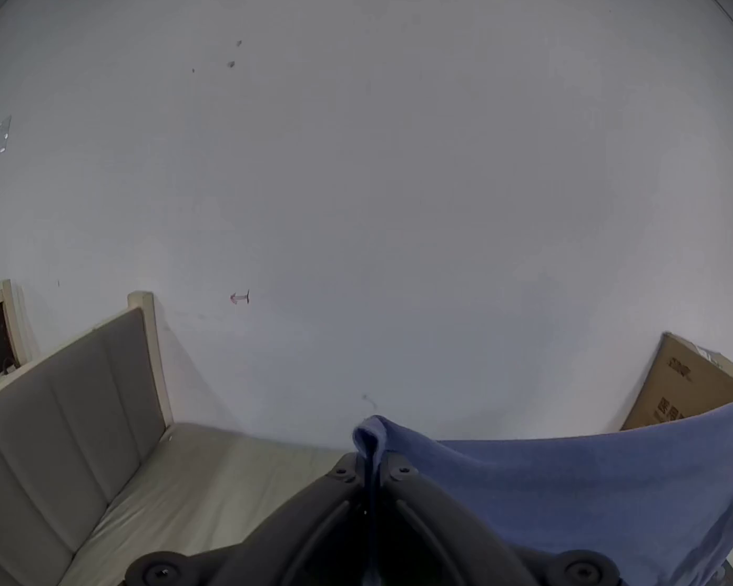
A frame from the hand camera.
[INFO] range to the point at (571,168): 559 mm.
[INFO] the point at (490,295) depth: 640 mm.
[INFO] viewer distance to the point at (303,152): 576 mm.
[INFO] the point at (529,367) camera distance: 680 mm.
[INFO] the point at (184,389) vs the point at (327,232) depth delta: 103 mm.
